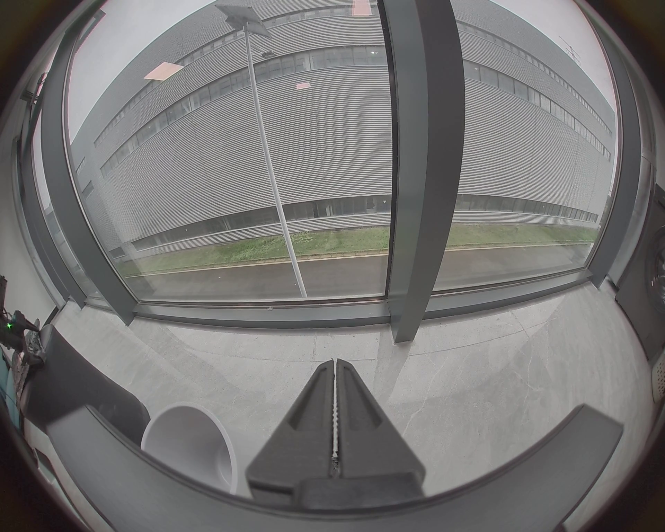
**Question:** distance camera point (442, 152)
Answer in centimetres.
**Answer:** 21.8 centimetres.

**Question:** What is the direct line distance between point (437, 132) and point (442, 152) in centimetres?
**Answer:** 3.0 centimetres.

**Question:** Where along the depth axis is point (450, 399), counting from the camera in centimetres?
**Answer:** 36.5 centimetres.

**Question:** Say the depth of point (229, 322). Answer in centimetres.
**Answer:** 63.2 centimetres.

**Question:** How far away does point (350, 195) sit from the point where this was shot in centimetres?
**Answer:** 43.8 centimetres.

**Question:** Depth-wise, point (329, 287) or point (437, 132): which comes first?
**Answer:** Point (437, 132).

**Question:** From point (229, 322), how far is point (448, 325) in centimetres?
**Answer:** 82.4 centimetres.

